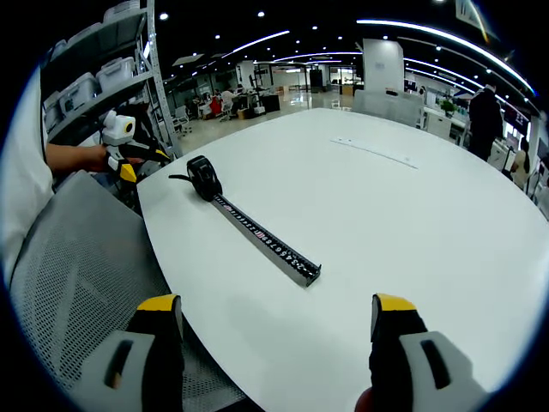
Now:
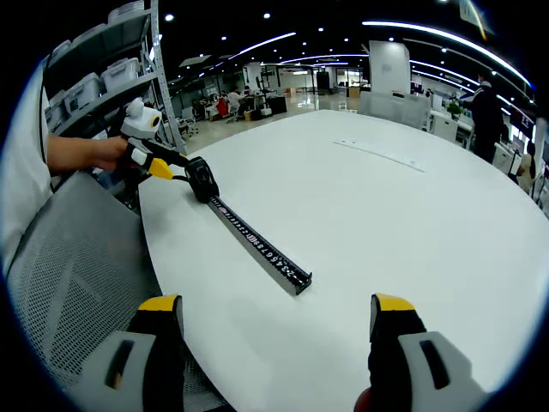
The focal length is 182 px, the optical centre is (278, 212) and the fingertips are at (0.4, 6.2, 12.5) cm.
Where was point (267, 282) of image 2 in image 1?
[276, 276]
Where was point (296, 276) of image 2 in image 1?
[305, 269]
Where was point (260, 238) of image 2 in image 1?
[268, 234]
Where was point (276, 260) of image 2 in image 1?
[285, 254]
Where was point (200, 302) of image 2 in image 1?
[204, 300]
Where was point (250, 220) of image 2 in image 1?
[255, 216]
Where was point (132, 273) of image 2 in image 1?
[136, 273]
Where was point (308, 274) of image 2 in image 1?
[317, 266]
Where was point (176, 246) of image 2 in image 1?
[182, 245]
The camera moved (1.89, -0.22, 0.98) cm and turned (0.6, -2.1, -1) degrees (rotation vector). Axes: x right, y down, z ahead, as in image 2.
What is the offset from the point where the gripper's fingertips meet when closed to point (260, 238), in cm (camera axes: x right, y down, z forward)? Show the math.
Match in image 1: (268, 234)
Lens distortion: small
Without the rotation = (268, 234) rotated by (-0.6, 2.1, 1) degrees = (274, 236)
Shift in x = 274 - 260 = 14 px
Pixels from centre = 274 - 278 = -4 px
Depth = (focal length · move right - pixels from centre · move ahead) / shift = (182 · 1.89 - (-4) · 0.98) / 14 = (343.98 - (-3.92)) / 14 = 347.9 / 14 = 24.8 cm
Right of the camera = (x - centre x) · depth / focal length = (260 - 278) · 24.8 / 182 = -2.5 cm
Down from the camera = (y - centre y) · depth / focal length = (238 - 212) · 24.8 / 182 = 3.5 cm
From the fingertips = (right, down, depth) - fingertips = (-2.5, 3.5, 24.8) - (0.4, 6.2, 12.5) = (-2.9, -2.7, 12.3) cm
Between the fingers? no
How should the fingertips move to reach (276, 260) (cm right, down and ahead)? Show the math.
Match in image 1: (285, 254)
Lens distortion: small
Without the rotation = (285, 254) rotated by (-0.6, 2.1, 1) degrees = (291, 256)
Shift in x = 291 - 276 = 15 px
Pixels from centre = 291 - 278 = 13 px
Depth = (focal length · move right - pixels from centre · move ahead) / shift = (182 · 1.89 - 13 · 0.98) / 15 = (343.98 - 12.74) / 15 = 331.24 / 15 = 22.1 cm
Right of the camera ≈ -0.2 cm
Down from the camera ≈ 6.0 cm
From the fingertips = (right, down, depth) - fingertips = (-0.2, 6.0, 22.1) - (0.4, 6.2, 12.5) = (-0.6, -0.2, 9.6) cm
Between the fingers? no
